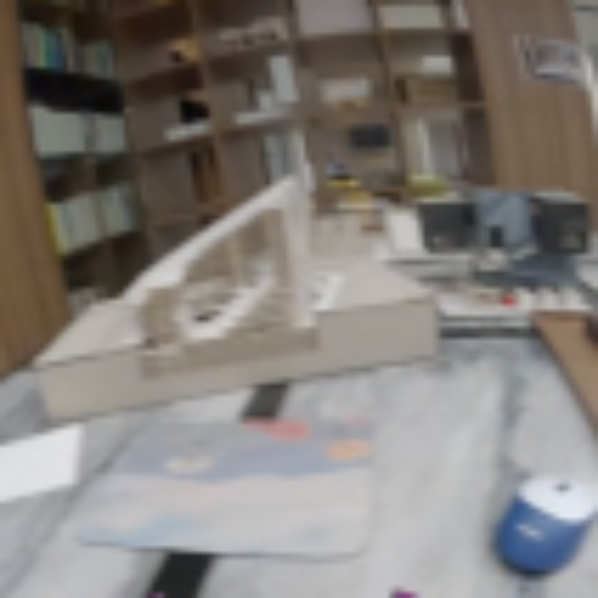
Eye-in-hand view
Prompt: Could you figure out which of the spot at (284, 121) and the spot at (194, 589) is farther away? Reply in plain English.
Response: The spot at (284, 121), by depth.

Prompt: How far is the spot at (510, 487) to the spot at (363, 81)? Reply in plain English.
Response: Somewhere around 2.93 m.

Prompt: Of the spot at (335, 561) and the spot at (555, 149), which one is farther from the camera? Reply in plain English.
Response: The spot at (555, 149) is deeper.

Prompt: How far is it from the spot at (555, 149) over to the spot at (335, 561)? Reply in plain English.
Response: Estimated: 2.91 m.

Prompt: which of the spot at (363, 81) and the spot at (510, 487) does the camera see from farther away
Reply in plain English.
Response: The spot at (363, 81) is further away.

